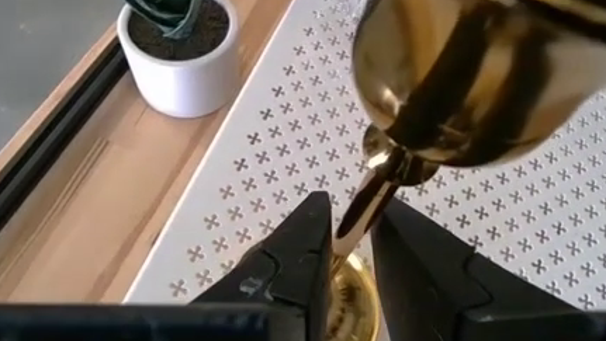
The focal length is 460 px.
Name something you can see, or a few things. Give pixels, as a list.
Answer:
- shiny gold candle holder (519,13)

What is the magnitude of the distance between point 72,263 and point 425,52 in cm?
35.8

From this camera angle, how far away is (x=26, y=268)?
0.348m

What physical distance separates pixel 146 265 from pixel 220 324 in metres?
0.183

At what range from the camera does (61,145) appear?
0.388 m

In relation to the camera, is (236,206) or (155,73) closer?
(236,206)

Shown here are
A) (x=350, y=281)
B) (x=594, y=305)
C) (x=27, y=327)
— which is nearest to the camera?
(x=27, y=327)

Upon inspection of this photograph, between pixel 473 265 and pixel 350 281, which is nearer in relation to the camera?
pixel 473 265

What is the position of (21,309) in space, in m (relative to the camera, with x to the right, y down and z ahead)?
(-0.022, 0.011, 0.037)

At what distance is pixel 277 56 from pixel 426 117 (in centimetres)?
20.0

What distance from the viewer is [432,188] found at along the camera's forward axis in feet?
0.772

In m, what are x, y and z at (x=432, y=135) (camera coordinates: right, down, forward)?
(0.021, -0.006, 0.074)

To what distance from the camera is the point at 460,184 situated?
0.781ft

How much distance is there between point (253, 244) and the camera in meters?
0.213

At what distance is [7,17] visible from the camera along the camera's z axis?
4.939 feet

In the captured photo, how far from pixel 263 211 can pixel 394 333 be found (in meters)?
0.137

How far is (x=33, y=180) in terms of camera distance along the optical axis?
0.373 m

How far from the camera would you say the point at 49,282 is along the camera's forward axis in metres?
0.346
